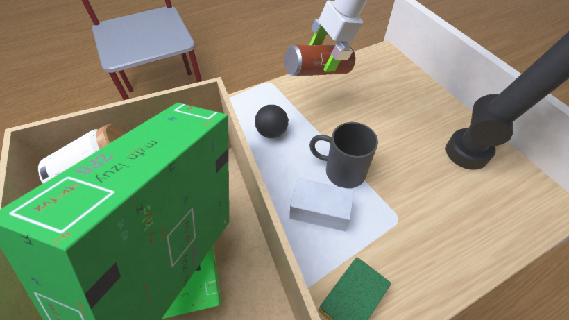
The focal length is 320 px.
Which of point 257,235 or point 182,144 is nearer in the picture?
point 182,144

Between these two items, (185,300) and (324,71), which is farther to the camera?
(324,71)

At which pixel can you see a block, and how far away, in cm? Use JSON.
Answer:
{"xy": [321, 204], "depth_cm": 51.3}

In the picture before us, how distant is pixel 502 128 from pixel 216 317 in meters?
0.529

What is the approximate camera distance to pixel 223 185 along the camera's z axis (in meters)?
0.374

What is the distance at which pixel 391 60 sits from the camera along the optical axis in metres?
0.800

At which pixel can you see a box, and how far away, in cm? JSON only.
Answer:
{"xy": [122, 225], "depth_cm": 22.2}

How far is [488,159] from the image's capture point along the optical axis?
582mm

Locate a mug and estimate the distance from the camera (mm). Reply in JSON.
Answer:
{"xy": [351, 144], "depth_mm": 595}

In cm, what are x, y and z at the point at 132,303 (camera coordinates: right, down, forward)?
(-12.1, 11.4, 25.8)

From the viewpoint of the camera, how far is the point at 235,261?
1.653 ft

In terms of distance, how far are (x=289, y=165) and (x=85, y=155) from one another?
33.4cm

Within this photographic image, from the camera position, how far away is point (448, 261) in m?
0.506

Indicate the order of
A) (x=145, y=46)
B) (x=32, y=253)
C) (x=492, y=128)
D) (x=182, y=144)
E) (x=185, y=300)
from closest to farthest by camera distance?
(x=32, y=253) < (x=182, y=144) < (x=185, y=300) < (x=492, y=128) < (x=145, y=46)

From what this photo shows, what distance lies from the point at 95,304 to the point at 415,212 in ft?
1.606

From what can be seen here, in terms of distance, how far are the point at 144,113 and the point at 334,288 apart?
1.256 feet

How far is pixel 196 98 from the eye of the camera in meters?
0.510

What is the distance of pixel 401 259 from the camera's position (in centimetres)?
50.7

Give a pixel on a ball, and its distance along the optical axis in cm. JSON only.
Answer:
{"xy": [271, 121], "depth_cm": 60.1}

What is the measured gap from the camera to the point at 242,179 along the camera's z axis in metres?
0.592

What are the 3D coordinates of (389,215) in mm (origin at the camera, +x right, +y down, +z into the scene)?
(181, 96, 552)
